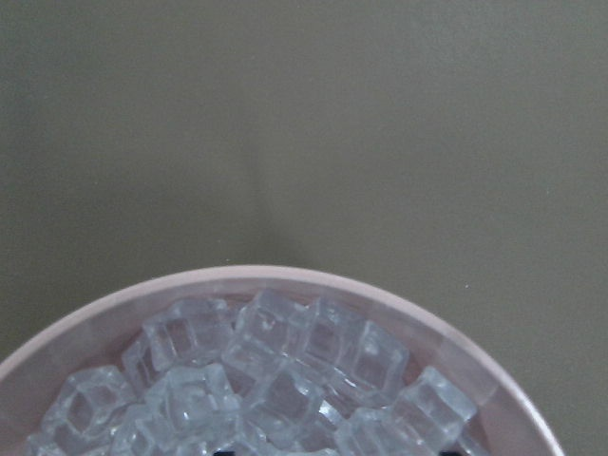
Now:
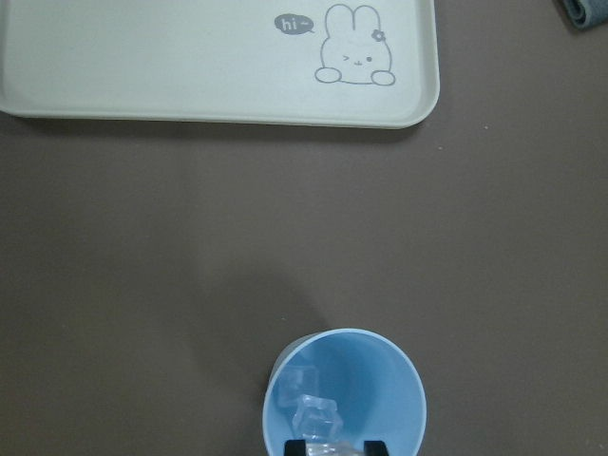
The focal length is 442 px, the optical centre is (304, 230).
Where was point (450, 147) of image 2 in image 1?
out of view
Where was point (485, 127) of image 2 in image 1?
out of view
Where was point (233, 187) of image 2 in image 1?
out of view
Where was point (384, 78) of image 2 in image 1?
out of view
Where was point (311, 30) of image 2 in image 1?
out of view
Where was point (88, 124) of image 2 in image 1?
out of view
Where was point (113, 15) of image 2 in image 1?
out of view
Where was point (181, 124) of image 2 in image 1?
out of view
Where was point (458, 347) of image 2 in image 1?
out of view
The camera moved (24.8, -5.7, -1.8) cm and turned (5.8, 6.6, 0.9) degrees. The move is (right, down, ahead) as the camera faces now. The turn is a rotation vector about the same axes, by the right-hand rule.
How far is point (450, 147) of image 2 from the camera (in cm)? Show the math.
Same point in image 1: out of view, so can't triangulate
Depth ~ 32.5 cm
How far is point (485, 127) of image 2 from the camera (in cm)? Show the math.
Same point in image 1: out of view, so can't triangulate
Depth ~ 33.3 cm
